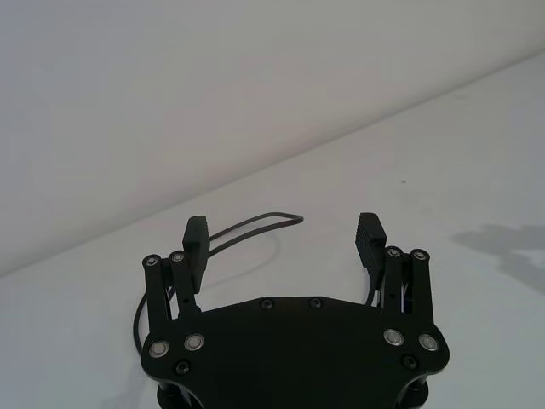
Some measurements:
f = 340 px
Q: 17 centimetres — is the surface at (203, 374) closer than that to the camera?
A: Yes.
Q: the depth at the surface at (420, 327)? No need to be exact. Say it as you would aloud.
A: Eleven centimetres.
Q: Is it the case that the surface at (182, 332) lies farther from the camera than the surface at (425, 259)?
A: No.
Q: Would the surface at (381, 273) be farther from the viewpoint than the surface at (377, 315)?
A: Yes.
Q: Tell me the distance from the camera to the surface at (296, 336). No need to be exact. Say it as you would aloud.
A: Eleven centimetres.
Q: distance the surface at (296, 336) and the surface at (203, 374)
No need to be exact. Say it as you would aloud.
A: Three centimetres.
Q: How far is the surface at (381, 273) from the surface at (182, 332)? No need to be exact. Say it as you would aloud.
A: Nine centimetres.
